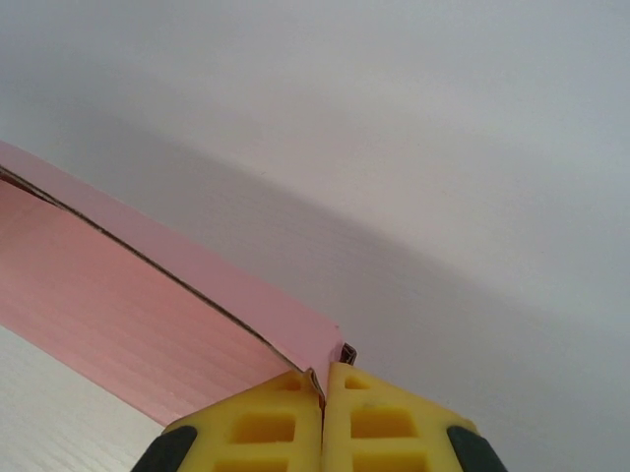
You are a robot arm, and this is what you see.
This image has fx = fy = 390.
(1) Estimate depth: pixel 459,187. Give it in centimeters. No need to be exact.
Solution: Maybe 23 cm.
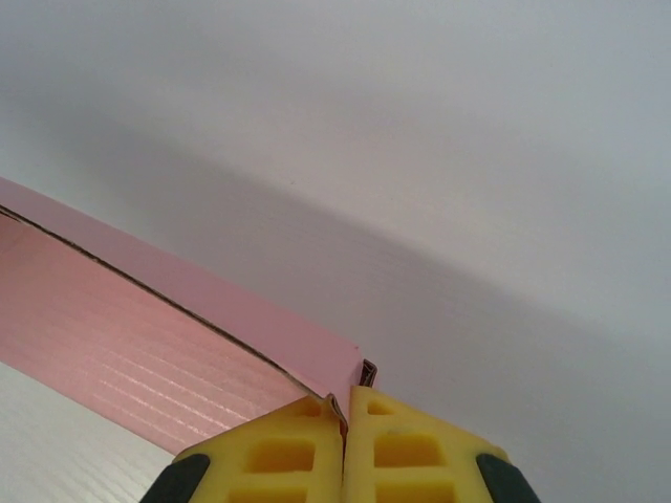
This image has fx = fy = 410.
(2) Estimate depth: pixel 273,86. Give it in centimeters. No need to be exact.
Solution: Maybe 28 cm.
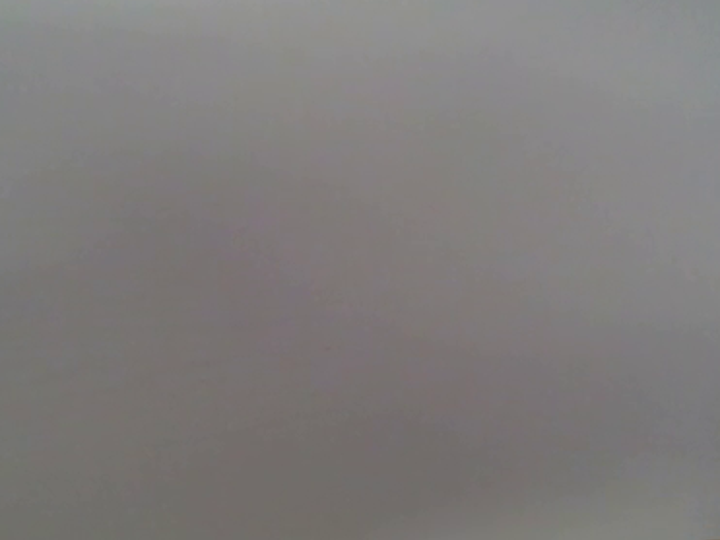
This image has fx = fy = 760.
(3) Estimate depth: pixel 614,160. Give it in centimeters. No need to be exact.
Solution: Maybe 37 cm.
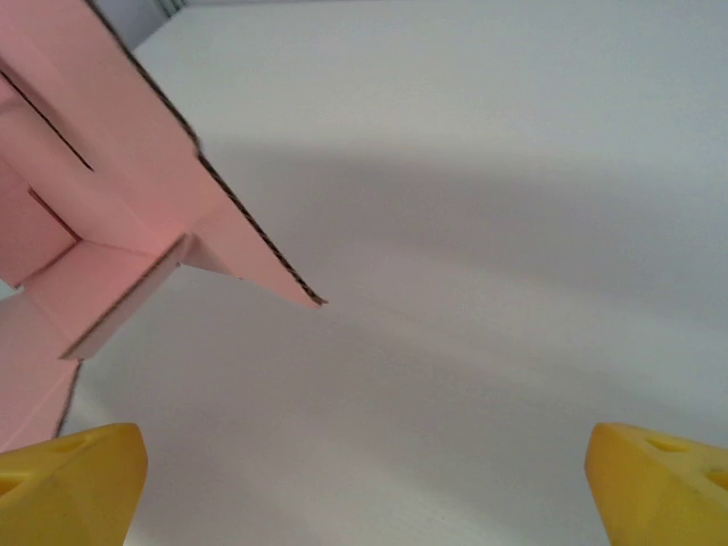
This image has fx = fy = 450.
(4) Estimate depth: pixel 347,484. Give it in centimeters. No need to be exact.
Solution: Maybe 23 cm.
